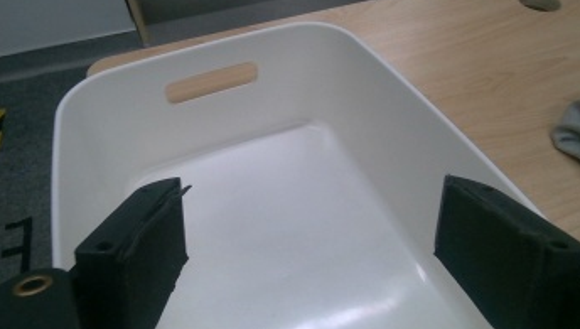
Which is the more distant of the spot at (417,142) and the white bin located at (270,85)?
the white bin located at (270,85)

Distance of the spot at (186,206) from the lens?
28.1 cm

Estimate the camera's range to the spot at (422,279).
24.6 cm

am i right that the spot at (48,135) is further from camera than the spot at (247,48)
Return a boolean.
true

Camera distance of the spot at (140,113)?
26.5 cm

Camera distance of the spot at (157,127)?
28.1 cm

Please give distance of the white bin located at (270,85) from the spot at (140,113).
10.4 cm

